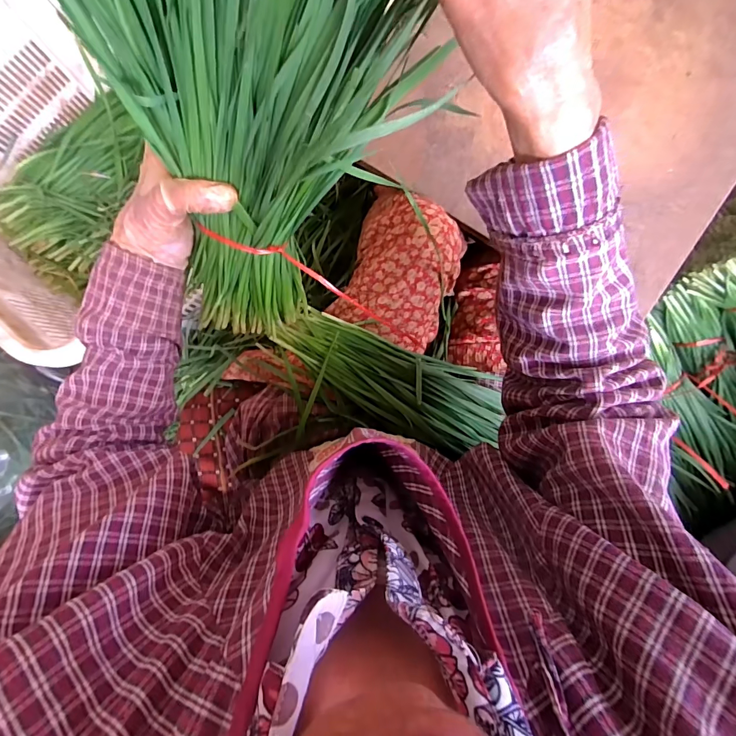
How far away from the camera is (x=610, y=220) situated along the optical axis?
212 millimetres

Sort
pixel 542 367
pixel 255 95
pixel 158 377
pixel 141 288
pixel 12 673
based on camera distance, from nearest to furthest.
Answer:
1. pixel 12 673
2. pixel 255 95
3. pixel 542 367
4. pixel 141 288
5. pixel 158 377

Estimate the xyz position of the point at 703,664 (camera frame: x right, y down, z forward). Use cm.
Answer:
(13.5, 11.9, 16.0)

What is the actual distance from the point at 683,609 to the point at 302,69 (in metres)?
0.33

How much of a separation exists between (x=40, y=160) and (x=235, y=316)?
0.64 m

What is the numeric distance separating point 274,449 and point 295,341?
0.13 metres

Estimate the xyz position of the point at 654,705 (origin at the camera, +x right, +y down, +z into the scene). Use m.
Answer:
(0.113, 0.132, 0.157)

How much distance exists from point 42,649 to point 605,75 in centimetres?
73.9

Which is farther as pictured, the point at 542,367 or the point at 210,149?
the point at 542,367

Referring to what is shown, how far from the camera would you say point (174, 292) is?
0.35 m

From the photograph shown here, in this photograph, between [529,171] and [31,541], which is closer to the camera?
[529,171]

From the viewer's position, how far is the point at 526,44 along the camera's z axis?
0.17 meters

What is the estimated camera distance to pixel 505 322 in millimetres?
320

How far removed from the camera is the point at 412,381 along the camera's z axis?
45.3cm

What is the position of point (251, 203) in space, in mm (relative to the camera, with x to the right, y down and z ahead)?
(-83, -116, 283)

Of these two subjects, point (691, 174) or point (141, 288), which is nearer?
point (141, 288)

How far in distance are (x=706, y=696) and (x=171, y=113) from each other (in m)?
0.38

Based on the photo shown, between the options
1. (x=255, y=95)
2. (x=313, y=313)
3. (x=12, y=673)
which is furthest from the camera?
(x=313, y=313)

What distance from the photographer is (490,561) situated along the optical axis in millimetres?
237

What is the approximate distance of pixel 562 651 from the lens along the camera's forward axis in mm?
179

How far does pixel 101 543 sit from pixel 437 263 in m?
0.39

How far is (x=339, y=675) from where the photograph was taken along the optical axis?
0.558 ft

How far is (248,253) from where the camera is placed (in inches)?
12.74
